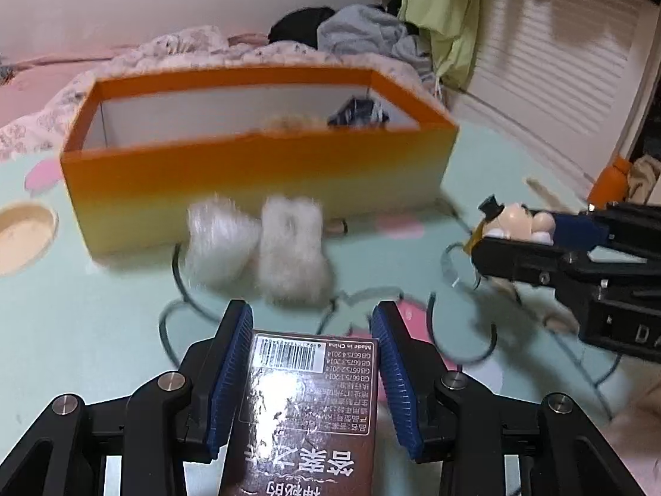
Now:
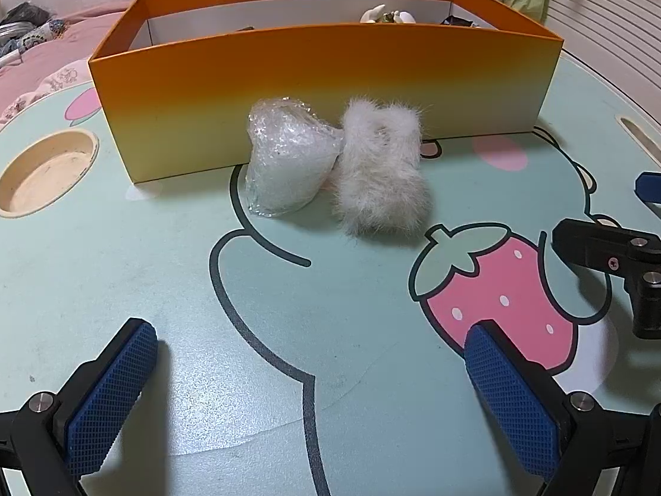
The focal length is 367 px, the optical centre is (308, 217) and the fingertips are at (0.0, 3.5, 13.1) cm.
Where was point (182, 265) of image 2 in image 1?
[135, 329]
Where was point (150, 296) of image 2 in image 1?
[110, 354]
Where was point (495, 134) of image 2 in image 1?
[398, 209]
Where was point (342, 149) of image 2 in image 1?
[259, 237]
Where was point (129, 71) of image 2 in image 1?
[94, 172]
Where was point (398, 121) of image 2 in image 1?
[304, 214]
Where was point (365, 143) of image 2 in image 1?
[277, 232]
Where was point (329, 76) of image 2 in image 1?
[254, 173]
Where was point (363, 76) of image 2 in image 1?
[281, 172]
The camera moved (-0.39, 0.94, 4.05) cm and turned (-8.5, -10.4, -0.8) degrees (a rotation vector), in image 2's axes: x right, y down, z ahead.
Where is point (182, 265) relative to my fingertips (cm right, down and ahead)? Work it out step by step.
Match in image 1: (135, 329)
Lens distortion: too large to triangulate
Depth by eye: about 13.6 cm
Right of the camera: about -4.9 cm
Down from the camera: about 1.8 cm
From the fingertips = (right, down, depth) - fingertips = (-4.9, 1.8, 13.6) - (0.0, 3.5, 13.1) = (-4.9, -1.7, 0.5) cm
If I closed now, would that point be between the fingertips? maybe
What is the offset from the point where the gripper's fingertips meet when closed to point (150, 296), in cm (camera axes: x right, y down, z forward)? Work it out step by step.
Match in image 1: (110, 354)
Lens distortion: too large to triangulate
Depth by eye: about 12.6 cm
Right of the camera: about -5.9 cm
Down from the camera: about 2.9 cm
From the fingertips = (right, down, depth) - fingertips = (-5.9, 2.9, 12.6) - (0.0, 3.5, 13.1) = (-5.9, -0.6, -0.5) cm
If I closed now, would that point be between the fingertips? no
